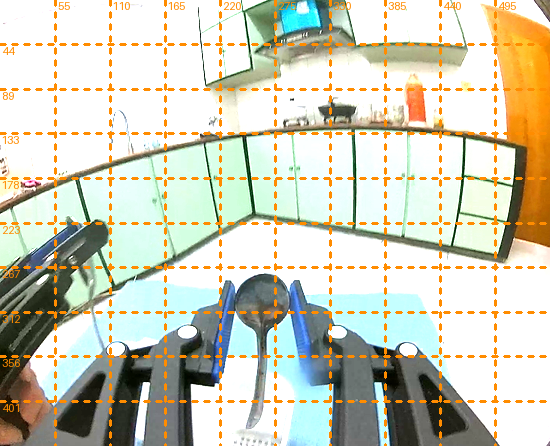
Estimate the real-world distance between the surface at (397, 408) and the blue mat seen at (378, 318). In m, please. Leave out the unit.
0.30
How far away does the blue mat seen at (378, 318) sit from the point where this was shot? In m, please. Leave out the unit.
0.31
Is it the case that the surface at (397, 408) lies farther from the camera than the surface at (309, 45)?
No
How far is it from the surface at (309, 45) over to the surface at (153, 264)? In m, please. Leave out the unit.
2.04
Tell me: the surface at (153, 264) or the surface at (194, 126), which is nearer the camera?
surface at (153, 264)
